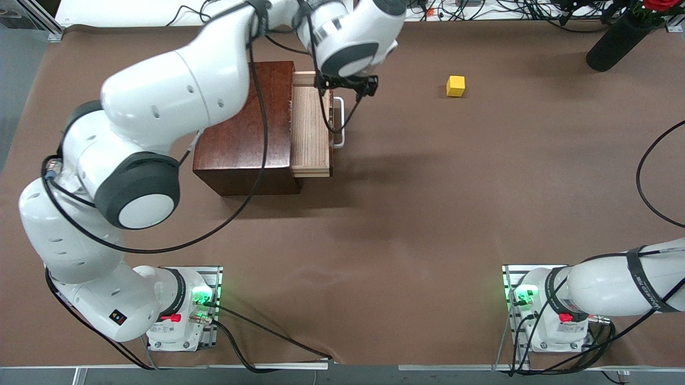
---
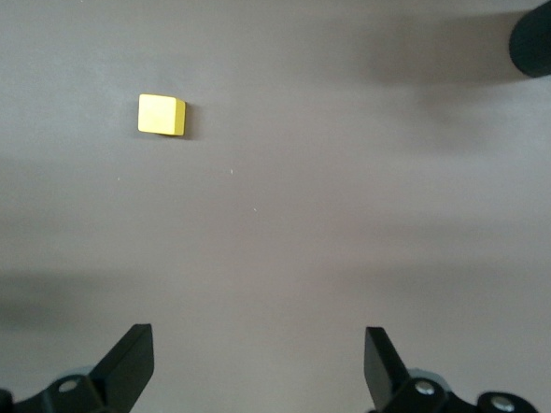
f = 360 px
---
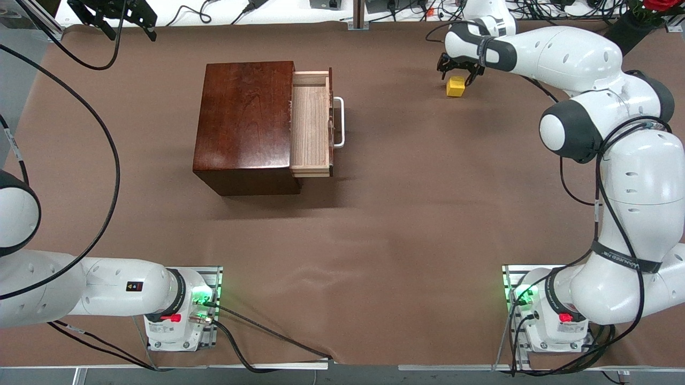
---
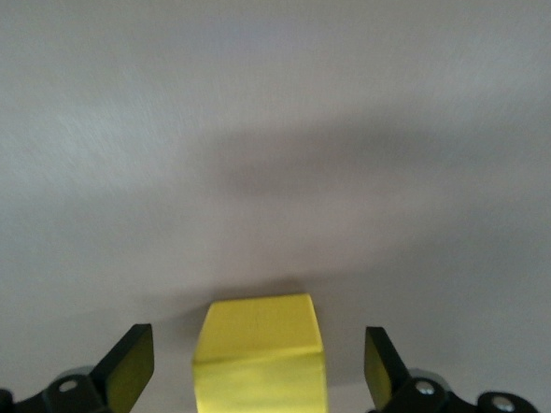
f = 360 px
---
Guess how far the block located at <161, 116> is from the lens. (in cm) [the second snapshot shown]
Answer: 49
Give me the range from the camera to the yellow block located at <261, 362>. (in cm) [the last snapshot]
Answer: 13
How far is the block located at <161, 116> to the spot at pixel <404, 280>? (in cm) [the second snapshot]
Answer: 44
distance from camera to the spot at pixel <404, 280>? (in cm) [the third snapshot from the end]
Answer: 57
